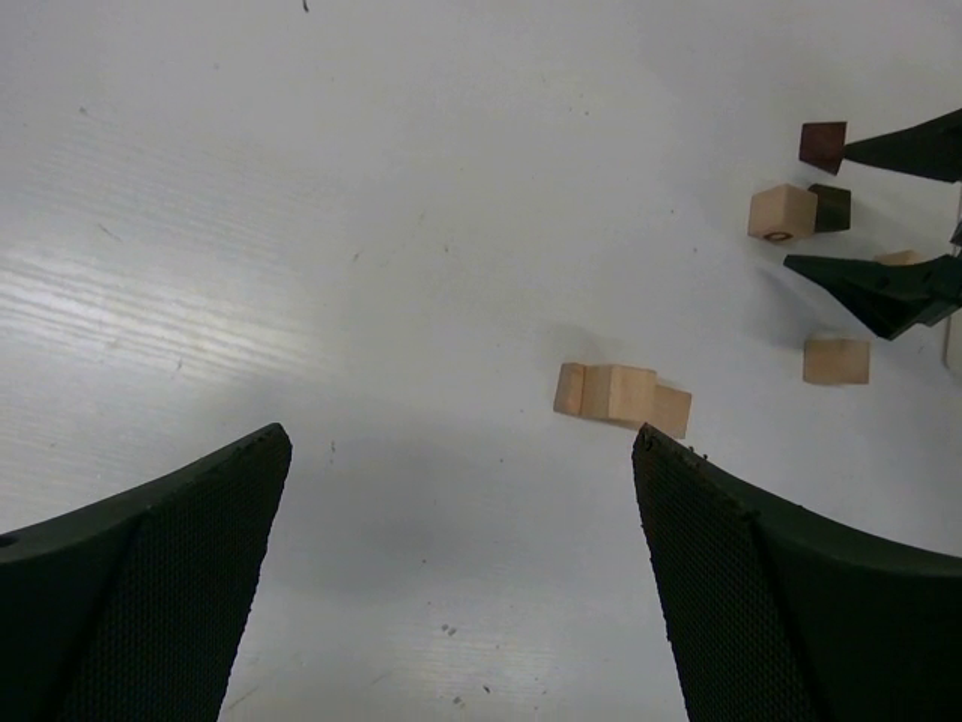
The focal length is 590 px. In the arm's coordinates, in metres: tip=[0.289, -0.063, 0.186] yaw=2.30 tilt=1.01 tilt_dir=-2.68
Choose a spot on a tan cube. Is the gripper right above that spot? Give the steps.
Tan cube: pixel (783, 211)
Spot straight below the gripper: (341, 421)
Error right in the image ≈ 0.280 m
Error up in the image ≈ 0.140 m
Image right, in the arm's axes = (cos(yaw), sin(yaw)) = (cos(2.30), sin(2.30)) = (-0.666, 0.746)
Image up, in the arm's axes = (-sin(yaw), cos(yaw)) = (-0.746, -0.666)
Move = error right * image right + error up * image up = 0.280 * (-0.666, 0.746) + 0.140 * (-0.746, -0.666) = (-0.291, 0.116) m
New position = tip + move = (0.289, -0.063) + (-0.291, 0.116) = (-0.002, 0.053) m
Length of the move = sqrt((-0.291)^2 + 0.116^2) = 0.313 m
Lined up (within 0.02 m)? 0.313 >= 0.02, so no
